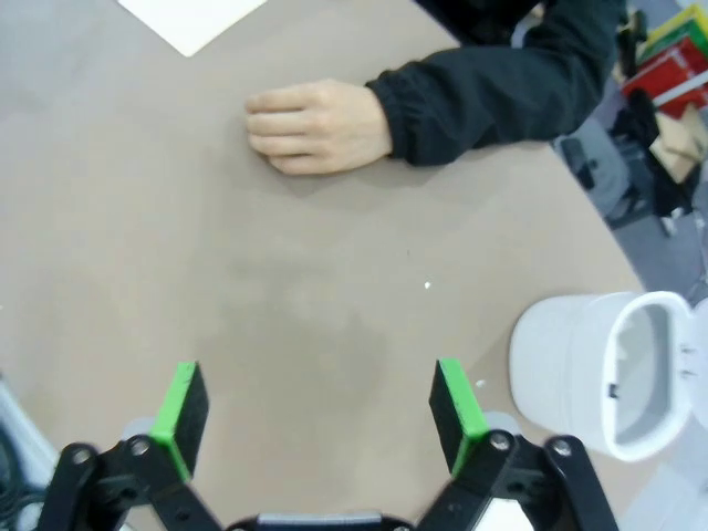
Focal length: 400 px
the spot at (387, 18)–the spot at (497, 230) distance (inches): 10
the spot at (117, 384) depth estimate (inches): 12
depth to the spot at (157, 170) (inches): 13
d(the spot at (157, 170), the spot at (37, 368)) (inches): 9
